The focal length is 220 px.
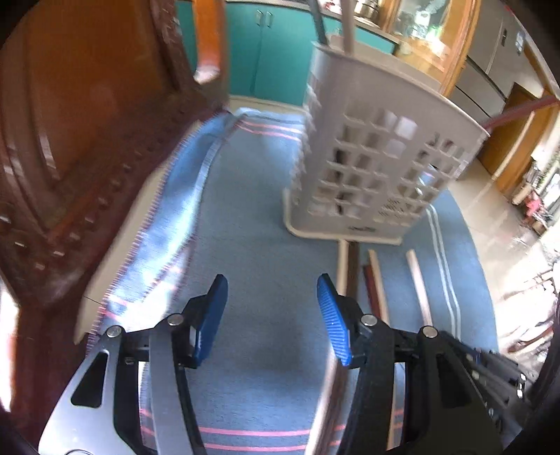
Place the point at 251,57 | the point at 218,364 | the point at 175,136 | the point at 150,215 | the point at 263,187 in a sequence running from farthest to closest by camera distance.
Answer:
the point at 251,57 → the point at 263,187 → the point at 150,215 → the point at 175,136 → the point at 218,364

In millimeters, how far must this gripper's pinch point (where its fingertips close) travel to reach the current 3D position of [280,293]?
37

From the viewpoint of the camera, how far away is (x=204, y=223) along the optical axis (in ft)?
0.596

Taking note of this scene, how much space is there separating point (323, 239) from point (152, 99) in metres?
0.189

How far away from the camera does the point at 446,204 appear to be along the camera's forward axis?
25.6cm

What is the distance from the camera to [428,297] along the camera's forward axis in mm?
171

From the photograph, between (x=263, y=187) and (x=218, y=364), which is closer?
(x=218, y=364)

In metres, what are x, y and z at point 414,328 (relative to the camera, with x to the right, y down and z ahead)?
(0.135, 0.095, 0.152)

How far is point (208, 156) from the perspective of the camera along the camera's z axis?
221 millimetres

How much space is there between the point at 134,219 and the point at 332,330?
0.188 m

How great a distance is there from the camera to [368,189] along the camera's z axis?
0.153m

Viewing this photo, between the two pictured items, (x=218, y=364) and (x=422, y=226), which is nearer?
(x=218, y=364)

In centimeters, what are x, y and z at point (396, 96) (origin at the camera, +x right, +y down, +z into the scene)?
(7.1, -7.3, 8.9)

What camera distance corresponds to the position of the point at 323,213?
0.584 ft

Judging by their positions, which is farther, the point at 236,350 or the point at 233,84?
the point at 233,84

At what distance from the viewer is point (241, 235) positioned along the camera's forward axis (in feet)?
0.611

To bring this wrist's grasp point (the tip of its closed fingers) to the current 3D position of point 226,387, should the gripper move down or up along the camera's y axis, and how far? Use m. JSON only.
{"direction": "down", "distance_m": 0.072}

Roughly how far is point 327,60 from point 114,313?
0.723 feet

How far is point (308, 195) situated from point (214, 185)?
0.313ft

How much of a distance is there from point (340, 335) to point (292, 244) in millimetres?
119

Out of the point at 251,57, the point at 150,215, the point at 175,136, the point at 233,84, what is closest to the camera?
the point at 175,136

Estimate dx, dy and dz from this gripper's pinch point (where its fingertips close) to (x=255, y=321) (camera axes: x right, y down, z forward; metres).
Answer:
(-0.011, 0.034, 0.015)

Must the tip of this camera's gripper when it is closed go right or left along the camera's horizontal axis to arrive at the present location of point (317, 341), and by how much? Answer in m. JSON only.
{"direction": "right", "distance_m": 0.036}

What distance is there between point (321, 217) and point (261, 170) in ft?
0.310

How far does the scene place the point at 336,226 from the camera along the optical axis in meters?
0.192

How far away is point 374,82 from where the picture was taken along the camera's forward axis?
0.086 metres

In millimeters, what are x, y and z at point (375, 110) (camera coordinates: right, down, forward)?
(60, -66, 100)
